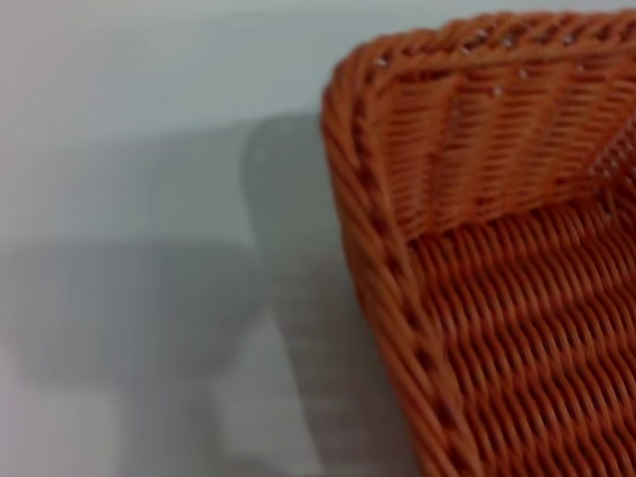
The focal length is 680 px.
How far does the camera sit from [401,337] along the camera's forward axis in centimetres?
17.9

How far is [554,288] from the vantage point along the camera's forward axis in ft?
0.947

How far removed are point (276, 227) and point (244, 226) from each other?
0.013 metres

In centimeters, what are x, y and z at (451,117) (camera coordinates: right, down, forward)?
(4.6, -4.2, 23.8)

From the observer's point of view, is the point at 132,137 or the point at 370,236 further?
the point at 132,137

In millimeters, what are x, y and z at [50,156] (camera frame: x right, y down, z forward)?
(-107, -33, 272)

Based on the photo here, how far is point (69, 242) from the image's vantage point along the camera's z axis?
258 millimetres

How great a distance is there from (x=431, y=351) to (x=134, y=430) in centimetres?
11.3

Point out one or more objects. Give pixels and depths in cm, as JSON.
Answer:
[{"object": "orange basket", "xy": [505, 265], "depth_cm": 29.0}]

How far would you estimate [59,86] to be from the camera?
0.287m

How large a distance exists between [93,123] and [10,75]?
0.133 feet

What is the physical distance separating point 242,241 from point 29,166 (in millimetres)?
89

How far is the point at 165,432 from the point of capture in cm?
23.6

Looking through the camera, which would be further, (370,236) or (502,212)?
(502,212)

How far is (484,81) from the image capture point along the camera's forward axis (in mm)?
229

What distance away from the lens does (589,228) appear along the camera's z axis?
0.307 m

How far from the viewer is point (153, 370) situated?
0.244 metres
